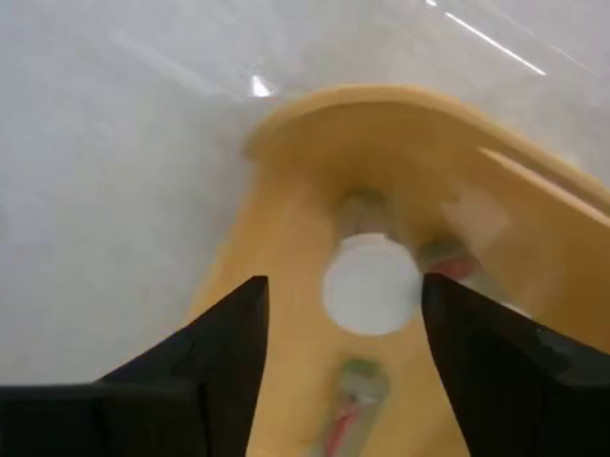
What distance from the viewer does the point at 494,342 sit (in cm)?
7.3

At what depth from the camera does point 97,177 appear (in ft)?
0.579

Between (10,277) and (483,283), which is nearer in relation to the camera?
(483,283)

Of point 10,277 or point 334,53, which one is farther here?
point 10,277

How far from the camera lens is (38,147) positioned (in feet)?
0.575

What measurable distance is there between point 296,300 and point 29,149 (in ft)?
0.428

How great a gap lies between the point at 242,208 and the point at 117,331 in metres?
0.095

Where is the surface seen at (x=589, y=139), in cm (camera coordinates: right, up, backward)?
(10.3, 3.2, -14.5)

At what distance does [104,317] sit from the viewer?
204 mm

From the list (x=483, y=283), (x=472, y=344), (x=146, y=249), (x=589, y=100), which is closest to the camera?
(x=472, y=344)

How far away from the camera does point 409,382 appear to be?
19.0cm

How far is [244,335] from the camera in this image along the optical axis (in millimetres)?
77

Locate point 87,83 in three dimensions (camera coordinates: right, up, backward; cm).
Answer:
(-8.5, 5.7, -16.2)

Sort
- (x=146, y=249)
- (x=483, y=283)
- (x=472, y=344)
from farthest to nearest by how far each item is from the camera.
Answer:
(x=146, y=249) > (x=483, y=283) > (x=472, y=344)

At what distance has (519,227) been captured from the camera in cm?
15.2

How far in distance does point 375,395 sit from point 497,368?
125mm

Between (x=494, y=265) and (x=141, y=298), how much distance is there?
0.158 m

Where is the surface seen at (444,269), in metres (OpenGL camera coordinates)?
(0.054, -0.016, -0.158)

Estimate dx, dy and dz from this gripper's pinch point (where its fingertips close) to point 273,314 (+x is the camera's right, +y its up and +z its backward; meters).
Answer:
(-0.027, -0.020, -0.077)

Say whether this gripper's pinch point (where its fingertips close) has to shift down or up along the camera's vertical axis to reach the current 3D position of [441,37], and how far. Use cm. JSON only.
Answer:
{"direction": "up", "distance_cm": 8.4}

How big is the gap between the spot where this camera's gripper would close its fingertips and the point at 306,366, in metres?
0.098

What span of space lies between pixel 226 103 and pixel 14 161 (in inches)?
3.91

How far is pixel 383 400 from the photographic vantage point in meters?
0.190

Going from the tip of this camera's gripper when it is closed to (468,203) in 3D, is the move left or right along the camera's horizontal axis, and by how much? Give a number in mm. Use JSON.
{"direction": "right", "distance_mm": 48}

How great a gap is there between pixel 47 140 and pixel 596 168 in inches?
8.55

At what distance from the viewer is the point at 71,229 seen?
0.616 ft

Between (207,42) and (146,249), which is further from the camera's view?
(146,249)
